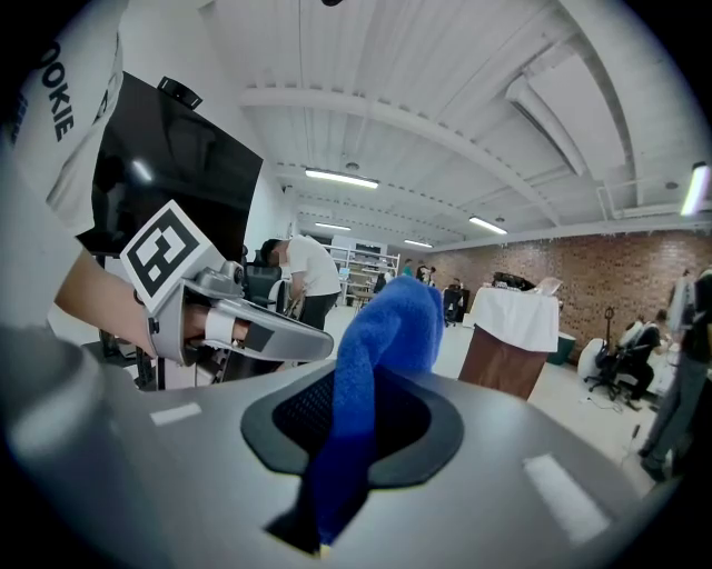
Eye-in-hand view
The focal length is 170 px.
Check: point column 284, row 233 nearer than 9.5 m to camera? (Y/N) Y
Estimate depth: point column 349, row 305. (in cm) 478.2 cm
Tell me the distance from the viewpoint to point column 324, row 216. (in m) 4.712 m
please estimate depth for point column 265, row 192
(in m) 2.672 m
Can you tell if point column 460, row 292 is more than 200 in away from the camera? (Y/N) N
